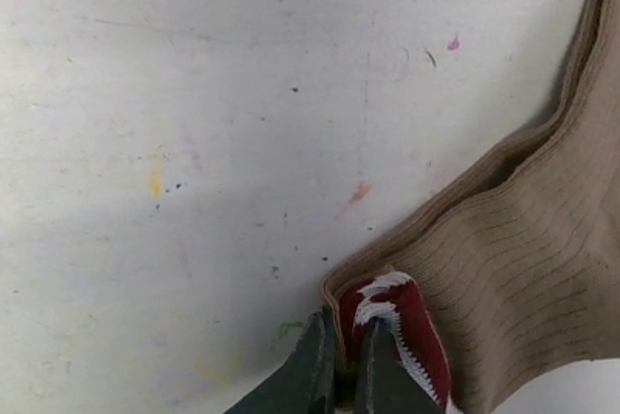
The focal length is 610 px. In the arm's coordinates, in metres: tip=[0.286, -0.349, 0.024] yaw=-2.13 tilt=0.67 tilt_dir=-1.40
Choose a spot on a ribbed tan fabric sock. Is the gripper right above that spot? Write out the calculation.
Ribbed tan fabric sock: pixel (535, 258)
Spot straight below the gripper: (332, 306)
Gap right in the picture ≈ 0.066 m
Gap up in the picture ≈ 0.000 m
Picture right, in the arm's axes = (cos(yaw), sin(yaw)) = (cos(-2.13), sin(-2.13)) = (-0.531, -0.848)
Picture up, in the arm's axes = (-sin(yaw), cos(yaw)) = (0.848, -0.531)
Move = gap right × picture right + gap up × picture up = 0.066 × (-0.531, -0.848) + 0.000 × (0.848, -0.531) = (-0.035, -0.056) m
Goal = tip + move = (0.286, -0.349) + (-0.035, -0.056) = (0.251, -0.405) m
Distance to move = √((-0.035)² + (-0.056)²) = 0.066 m
Lined up (within 0.02 m)? 0.066 ≥ 0.02, so no
